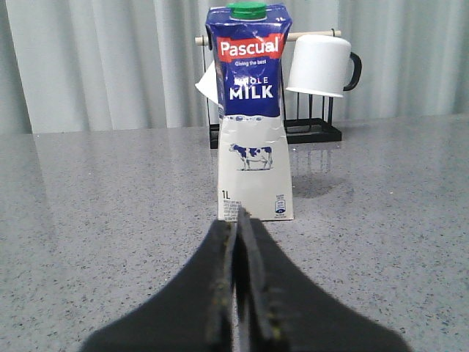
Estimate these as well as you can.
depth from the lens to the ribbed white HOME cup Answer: about 543 mm
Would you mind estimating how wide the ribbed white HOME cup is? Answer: about 84 mm
